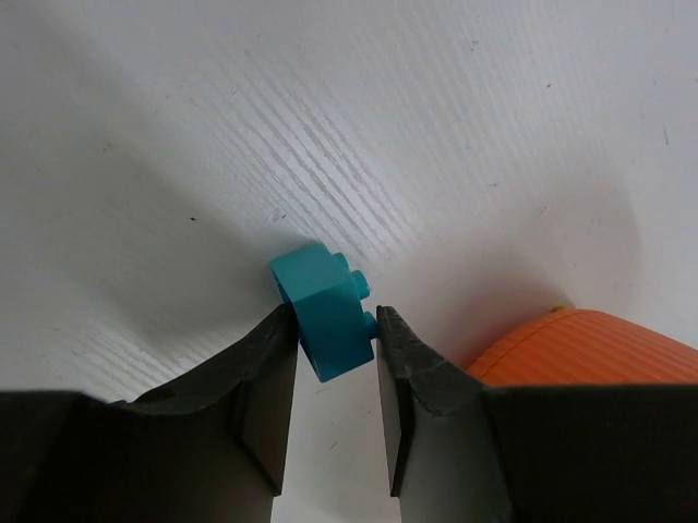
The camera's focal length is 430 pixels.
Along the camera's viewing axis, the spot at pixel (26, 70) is 9.9cm out.
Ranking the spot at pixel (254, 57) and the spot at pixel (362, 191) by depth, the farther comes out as the spot at pixel (362, 191).
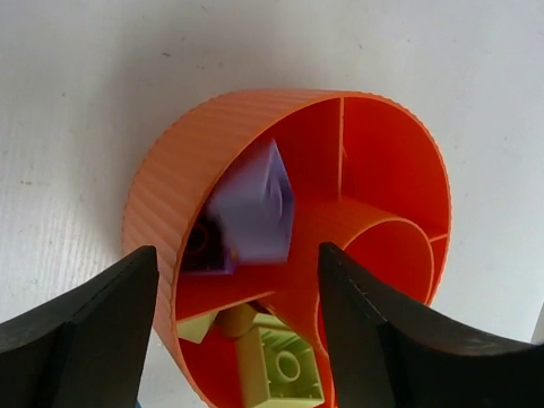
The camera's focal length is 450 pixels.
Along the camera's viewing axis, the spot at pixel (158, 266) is 15.7cm out.
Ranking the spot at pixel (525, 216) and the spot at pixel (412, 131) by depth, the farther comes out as the spot at pixel (525, 216).
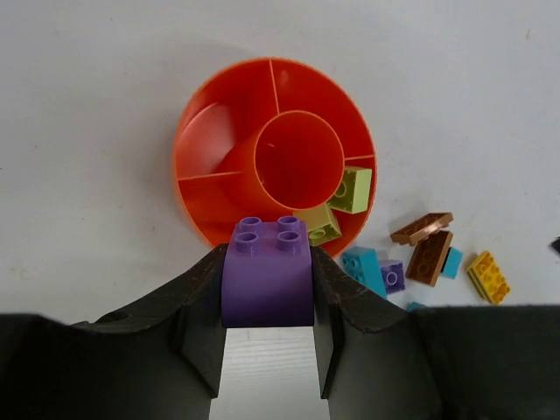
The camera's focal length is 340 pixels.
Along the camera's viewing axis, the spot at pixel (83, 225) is 26.9cm out.
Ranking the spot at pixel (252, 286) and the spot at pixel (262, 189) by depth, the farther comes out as the spot at pixel (262, 189).
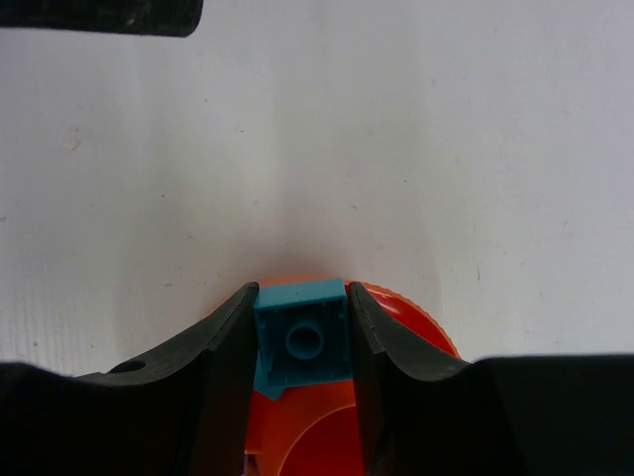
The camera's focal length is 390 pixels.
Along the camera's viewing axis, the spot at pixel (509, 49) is 31.2cm out.
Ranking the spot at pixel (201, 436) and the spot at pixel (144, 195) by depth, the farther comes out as the spot at pixel (144, 195).
